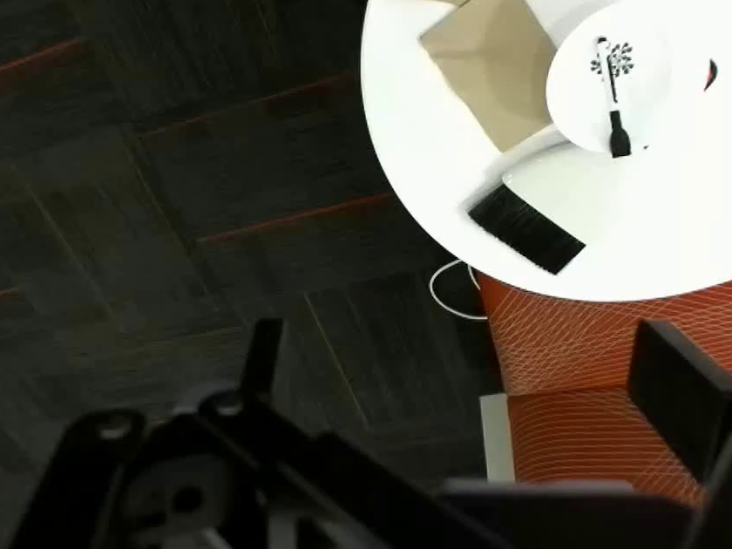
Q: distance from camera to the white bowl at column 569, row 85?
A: around 65 centimetres
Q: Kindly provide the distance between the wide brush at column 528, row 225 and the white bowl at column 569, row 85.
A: around 17 centimetres
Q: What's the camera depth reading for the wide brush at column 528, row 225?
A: around 76 centimetres
